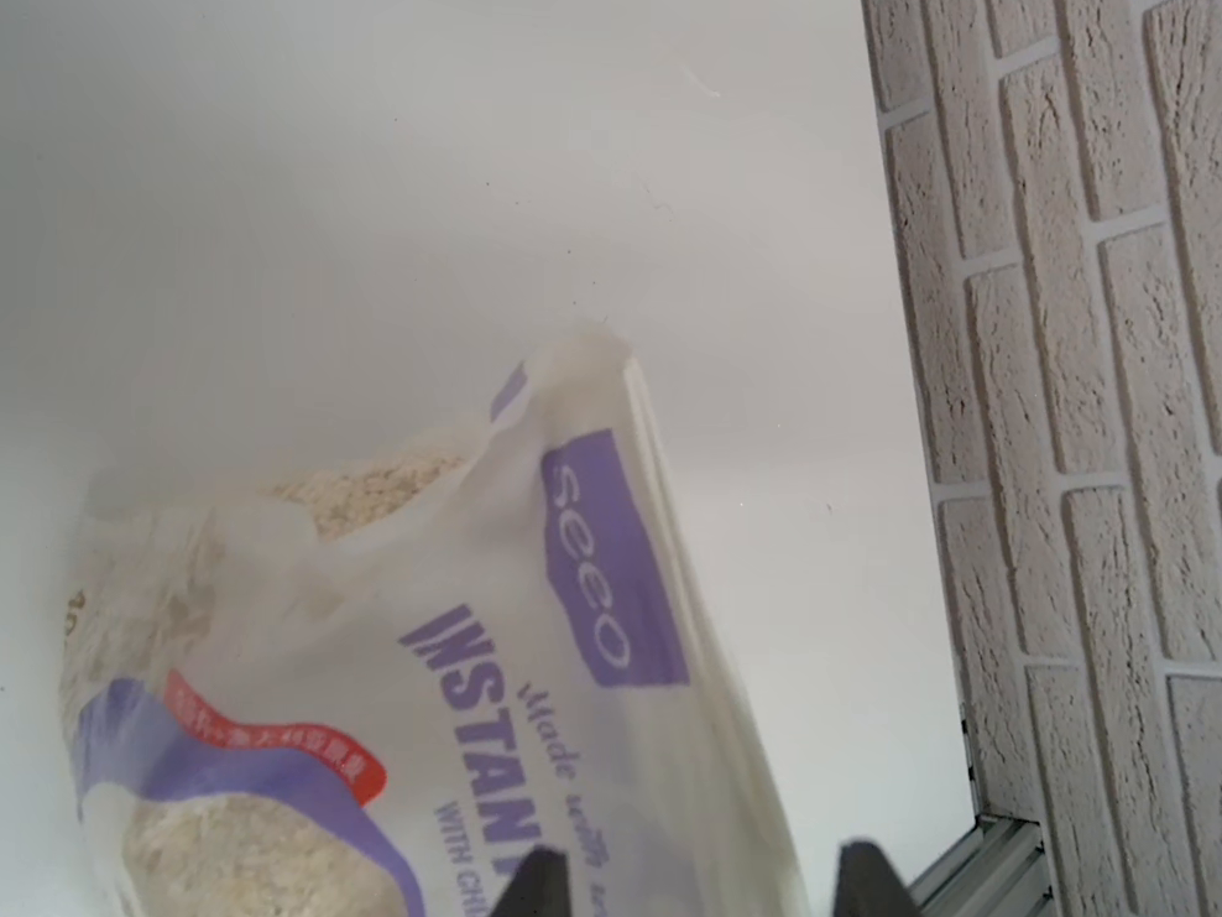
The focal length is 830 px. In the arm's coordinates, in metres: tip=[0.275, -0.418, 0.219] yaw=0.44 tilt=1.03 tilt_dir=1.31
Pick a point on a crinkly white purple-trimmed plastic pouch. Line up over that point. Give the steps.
Crinkly white purple-trimmed plastic pouch: pixel (470, 730)
Spot straight below the gripper: (494, 806)
Offset right in the image ≈ -0.003 m
Offset up in the image ≈ 0.010 m
Image right, in the arm's axes = (cos(yaw), sin(yaw)) = (cos(0.44), sin(0.44)) = (0.905, 0.426)
Image up, in the arm's axes = (-sin(yaw), cos(yaw)) = (-0.426, 0.905)
Move = offset right × image right + offset up × image up = -0.003 × (0.905, 0.426) + 0.010 × (-0.426, 0.905) = (-0.007, 0.008) m
New position = tip + move = (0.275, -0.418) + (-0.007, 0.008) = (0.268, -0.410) m
Length of the move = √((-0.007)² + 0.008²) = 0.011 m
Lined up before the move (within 0.02 m)? 0.011 < 0.02, so yes
